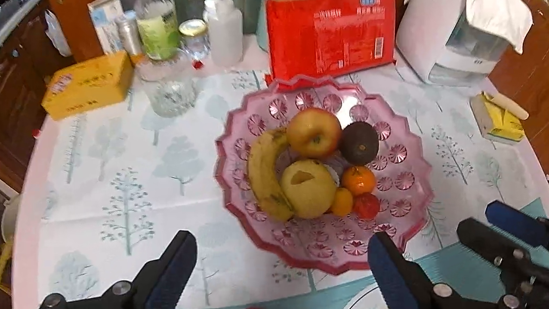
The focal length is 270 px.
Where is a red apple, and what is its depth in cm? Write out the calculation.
Position in the image: (314, 133)
Edges: (285, 133), (341, 133)
Span in the image = 341 - 285 = 56 px
Actual span ≈ 6.6 cm
Depth = focal length × actual span / span in the image = 270 × 6.6 / 56 = 31.8 cm
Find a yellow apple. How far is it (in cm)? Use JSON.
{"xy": [309, 189], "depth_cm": 29.6}
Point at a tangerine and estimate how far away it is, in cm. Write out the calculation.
Position in the image: (358, 181)
Edges: (346, 169), (371, 191)
Span in the image = √((371 - 346)² + (191 - 169)²) = 33 px
Actual span ≈ 4.4 cm
Depth = focal length × actual span / span in the image = 270 × 4.4 / 33 = 36.0 cm
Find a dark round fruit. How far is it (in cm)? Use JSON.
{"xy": [360, 142], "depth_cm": 31.4}
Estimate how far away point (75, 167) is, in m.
0.342
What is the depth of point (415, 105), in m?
0.472
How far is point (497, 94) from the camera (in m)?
0.409
